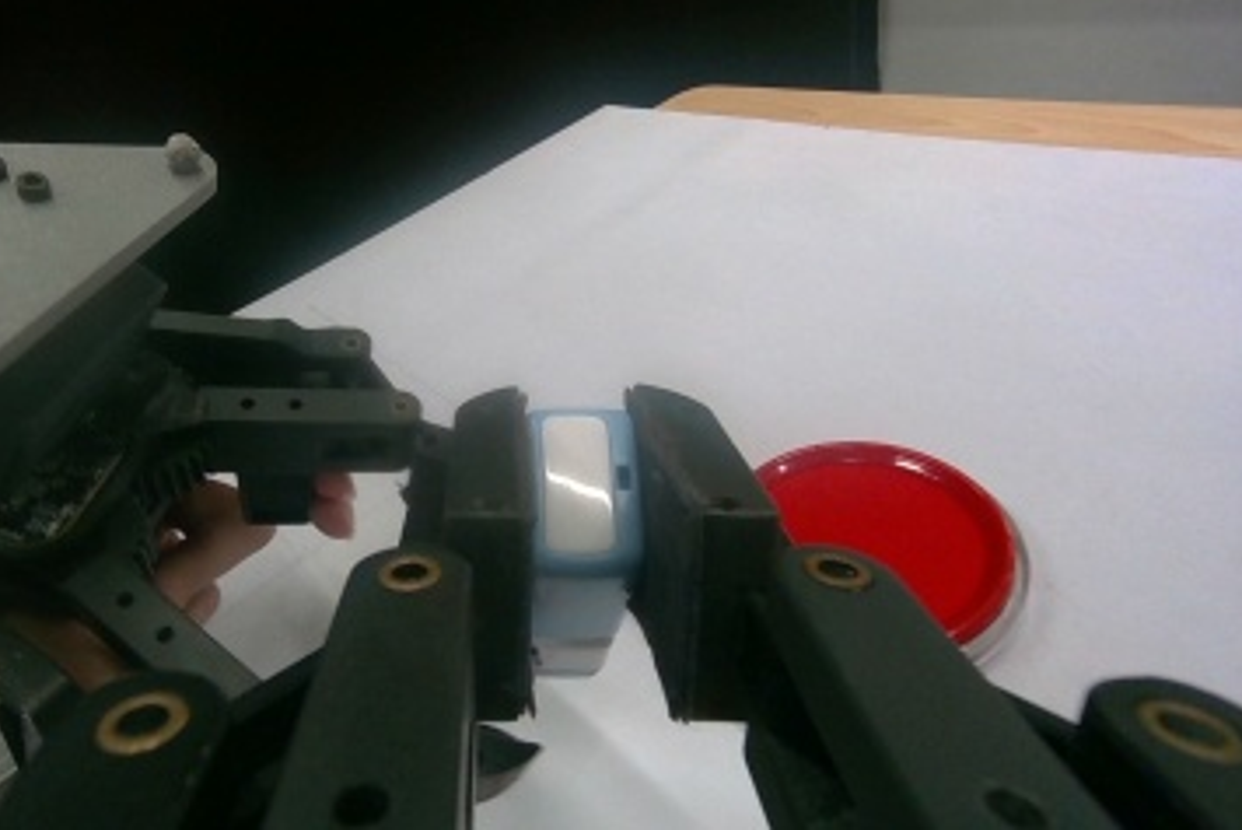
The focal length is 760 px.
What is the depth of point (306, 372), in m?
0.177
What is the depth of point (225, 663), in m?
0.129
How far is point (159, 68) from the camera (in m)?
0.656
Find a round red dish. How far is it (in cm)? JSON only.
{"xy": [872, 499], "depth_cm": 21.9}
